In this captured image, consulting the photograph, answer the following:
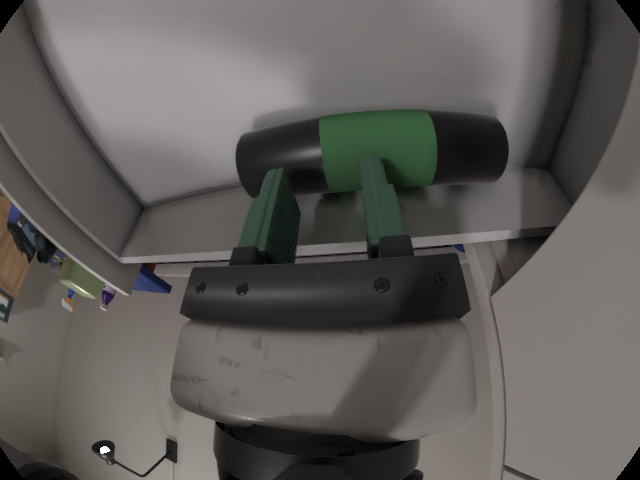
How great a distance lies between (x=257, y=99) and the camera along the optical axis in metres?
0.140

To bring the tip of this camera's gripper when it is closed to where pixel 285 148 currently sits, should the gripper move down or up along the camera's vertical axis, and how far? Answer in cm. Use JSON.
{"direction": "up", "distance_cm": 2.6}

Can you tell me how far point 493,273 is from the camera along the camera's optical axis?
0.158 meters

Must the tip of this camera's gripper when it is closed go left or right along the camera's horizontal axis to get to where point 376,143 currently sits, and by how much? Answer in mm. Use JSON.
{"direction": "right", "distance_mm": 29}

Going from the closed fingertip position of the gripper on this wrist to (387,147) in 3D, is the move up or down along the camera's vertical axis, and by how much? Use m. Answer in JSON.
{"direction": "up", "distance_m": 0.024}

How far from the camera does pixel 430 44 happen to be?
97mm

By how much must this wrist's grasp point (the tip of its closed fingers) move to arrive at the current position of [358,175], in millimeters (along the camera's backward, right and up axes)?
(-8, 19, 10)

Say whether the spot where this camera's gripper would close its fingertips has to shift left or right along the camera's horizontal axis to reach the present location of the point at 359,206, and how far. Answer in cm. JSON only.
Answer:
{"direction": "right", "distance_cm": 2.5}

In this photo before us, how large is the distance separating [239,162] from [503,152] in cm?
17.5

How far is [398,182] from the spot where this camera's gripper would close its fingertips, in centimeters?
4.9

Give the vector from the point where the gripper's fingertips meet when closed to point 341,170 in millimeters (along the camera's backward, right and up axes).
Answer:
(-6, 9, 13)

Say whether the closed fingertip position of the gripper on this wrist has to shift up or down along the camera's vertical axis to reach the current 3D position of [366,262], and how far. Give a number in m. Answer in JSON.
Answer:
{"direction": "down", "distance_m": 0.036}

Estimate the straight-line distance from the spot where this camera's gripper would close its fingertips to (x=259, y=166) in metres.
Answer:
0.047

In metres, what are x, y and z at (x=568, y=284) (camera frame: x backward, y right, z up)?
(-0.062, 0.120, -0.022)

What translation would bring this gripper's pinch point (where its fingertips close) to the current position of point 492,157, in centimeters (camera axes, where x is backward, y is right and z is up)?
(1.5, 10.8, 2.4)

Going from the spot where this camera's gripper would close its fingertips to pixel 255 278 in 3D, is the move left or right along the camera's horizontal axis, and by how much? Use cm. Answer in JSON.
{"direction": "left", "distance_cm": 2.5}

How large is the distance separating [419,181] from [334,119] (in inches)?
2.66

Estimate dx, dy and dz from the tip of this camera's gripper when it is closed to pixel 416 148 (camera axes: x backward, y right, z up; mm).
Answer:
(9, 53, 24)

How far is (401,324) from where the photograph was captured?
0.057 metres

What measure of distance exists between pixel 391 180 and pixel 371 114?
0.044m
